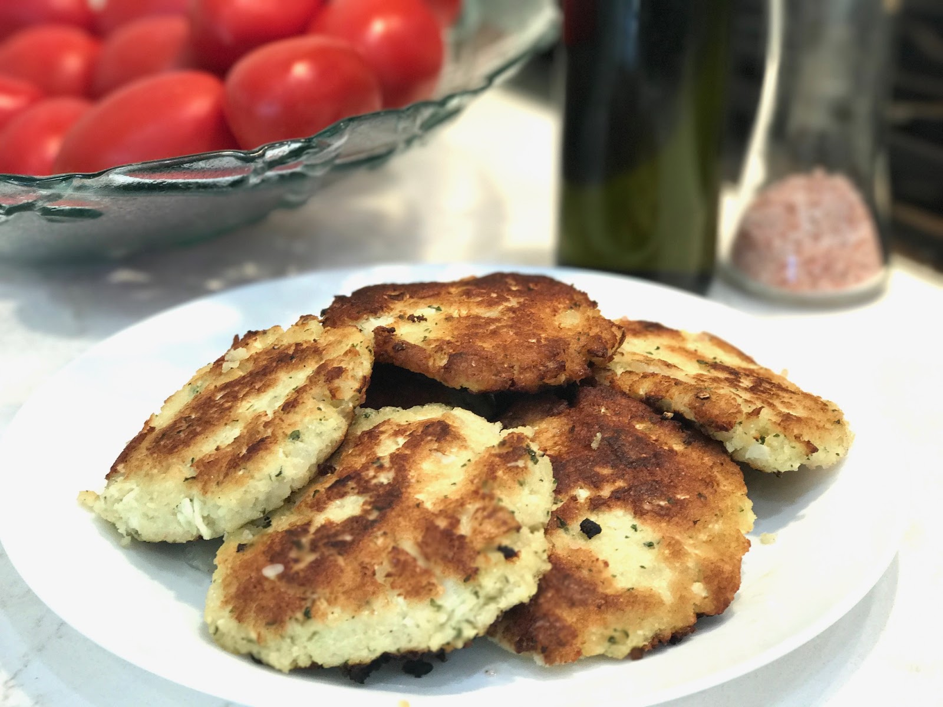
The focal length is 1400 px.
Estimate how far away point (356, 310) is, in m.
0.391
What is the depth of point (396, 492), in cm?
33.1
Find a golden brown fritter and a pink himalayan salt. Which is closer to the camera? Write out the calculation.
Golden brown fritter: at (389, 546), depth ≈ 31.8 cm
Pink himalayan salt: at (809, 235), depth ≈ 51.8 cm
Comparison: 31.8 < 51.8
Answer: golden brown fritter
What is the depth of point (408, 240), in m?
0.585
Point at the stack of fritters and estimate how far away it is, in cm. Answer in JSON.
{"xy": [462, 477], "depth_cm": 33.2}
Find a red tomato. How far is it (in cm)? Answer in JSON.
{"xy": [149, 124], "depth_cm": 46.5}
